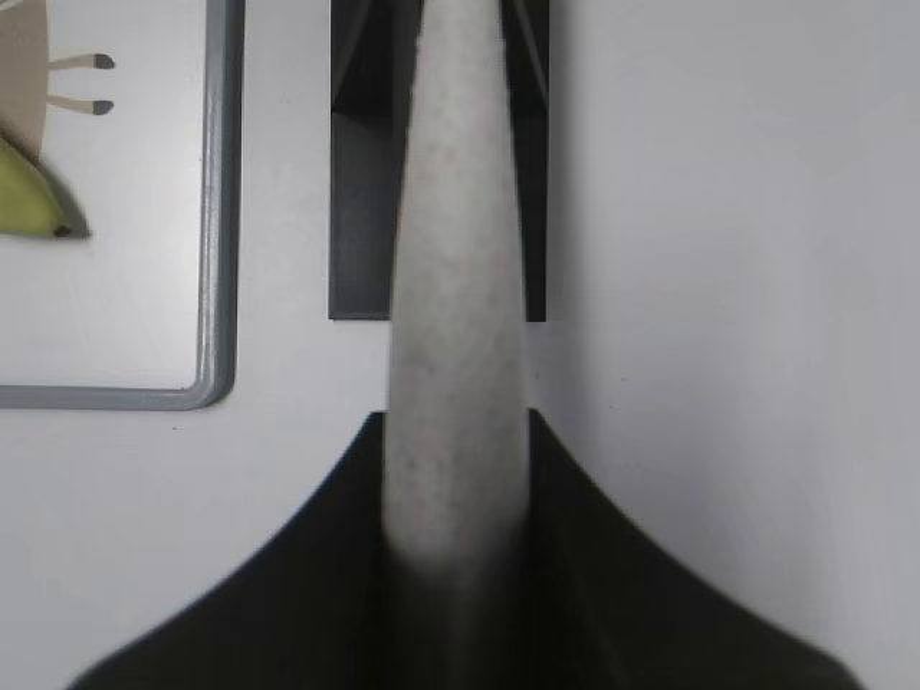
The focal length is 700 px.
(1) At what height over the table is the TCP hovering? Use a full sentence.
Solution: The tool tip's height over the table is 13.6 centimetres.
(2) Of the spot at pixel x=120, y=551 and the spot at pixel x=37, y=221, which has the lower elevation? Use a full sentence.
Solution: The one that's lower is the spot at pixel x=120, y=551.
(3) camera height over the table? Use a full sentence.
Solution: The lens's height over the table is 25.7 centimetres.
